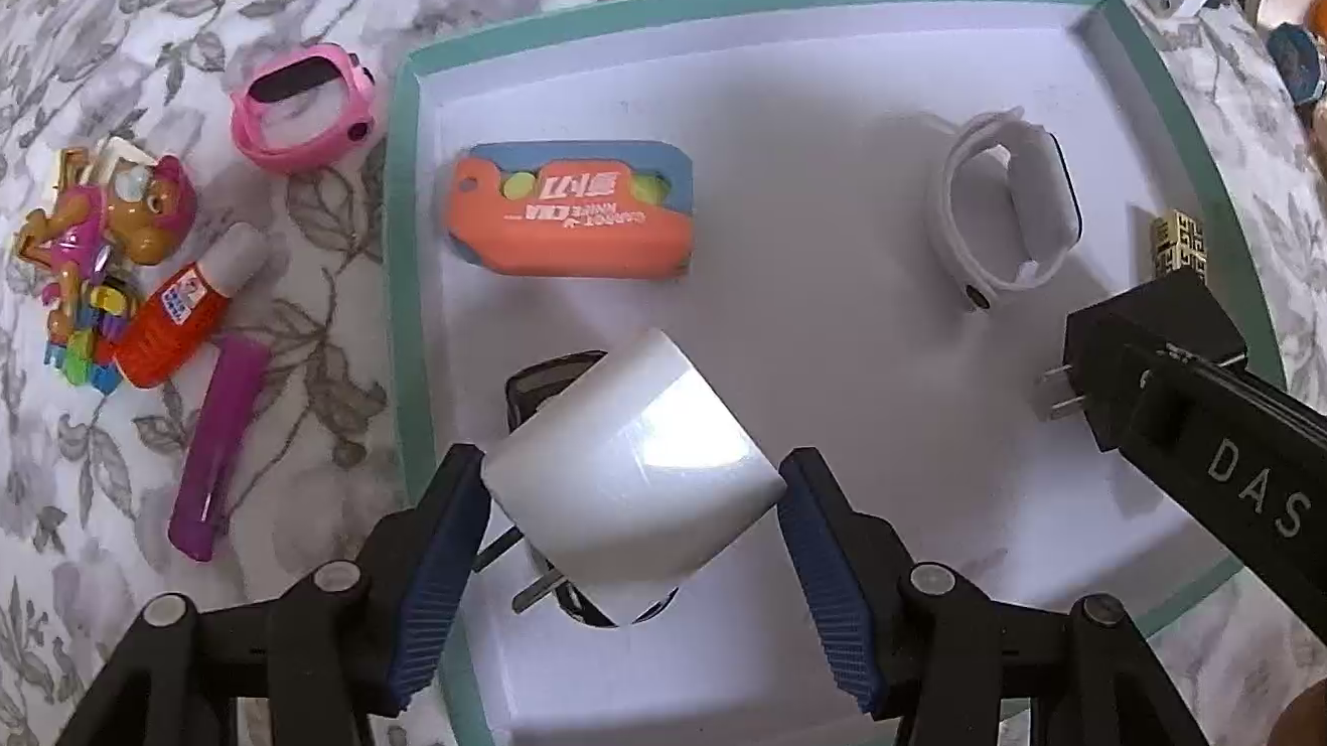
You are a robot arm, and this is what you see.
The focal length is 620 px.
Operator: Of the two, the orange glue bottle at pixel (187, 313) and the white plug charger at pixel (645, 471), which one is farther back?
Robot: The orange glue bottle lies farther out.
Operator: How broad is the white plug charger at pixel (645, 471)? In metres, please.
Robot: Looks like 0.040 metres.
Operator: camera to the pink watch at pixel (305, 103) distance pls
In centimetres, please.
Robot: 21.6 centimetres.
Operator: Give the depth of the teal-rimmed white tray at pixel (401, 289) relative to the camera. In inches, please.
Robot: Approximately 6.4 inches.
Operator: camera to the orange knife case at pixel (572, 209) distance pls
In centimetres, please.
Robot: Its depth is about 16.6 centimetres.
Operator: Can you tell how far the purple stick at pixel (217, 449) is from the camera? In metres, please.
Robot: 0.167 metres, roughly.
